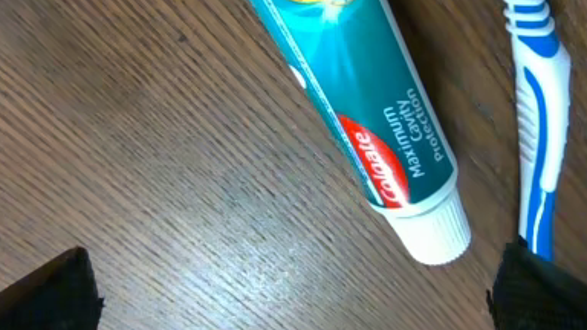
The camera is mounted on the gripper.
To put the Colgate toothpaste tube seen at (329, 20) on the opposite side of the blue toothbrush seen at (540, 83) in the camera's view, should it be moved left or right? right
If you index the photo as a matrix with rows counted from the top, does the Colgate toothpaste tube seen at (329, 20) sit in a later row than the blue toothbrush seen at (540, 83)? no
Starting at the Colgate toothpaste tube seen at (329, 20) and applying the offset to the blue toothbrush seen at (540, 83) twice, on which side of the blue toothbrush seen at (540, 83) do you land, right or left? right
